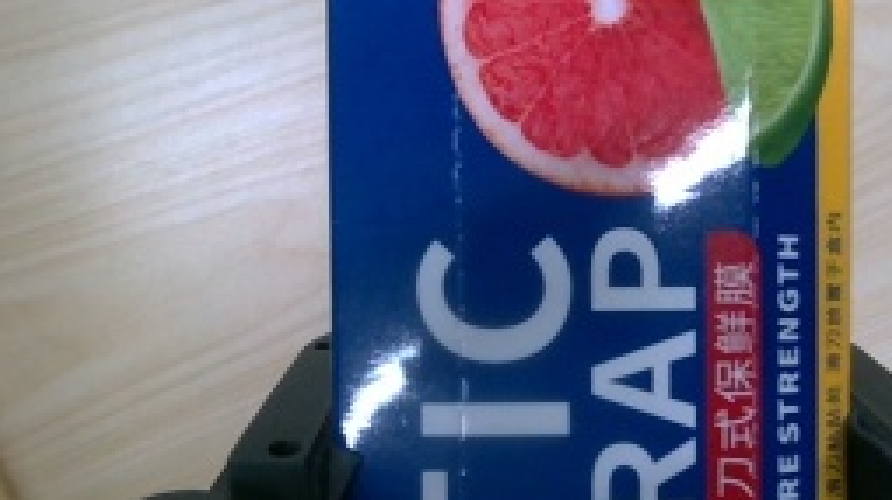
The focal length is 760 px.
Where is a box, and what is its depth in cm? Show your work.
Location: (592, 120)
Edge pixels: (334, 332), (844, 332)
Span in the image = 844 − 334 = 510 px
Real span ≈ 5.3 cm
Distance from the camera = focal length × real span / span in the image = 760 × 5.3 / 510 = 7.9 cm
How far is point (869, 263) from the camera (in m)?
0.262
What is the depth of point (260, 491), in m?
0.072
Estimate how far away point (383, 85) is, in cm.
7.7
